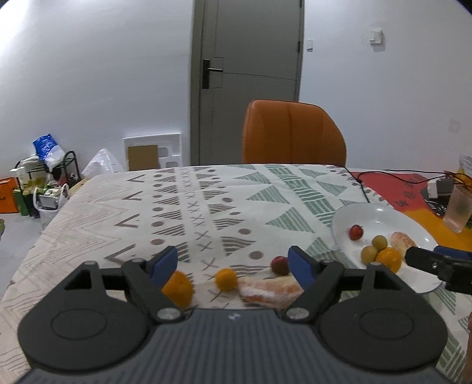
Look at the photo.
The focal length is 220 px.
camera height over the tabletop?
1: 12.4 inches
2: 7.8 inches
2
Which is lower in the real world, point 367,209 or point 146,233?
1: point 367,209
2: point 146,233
2
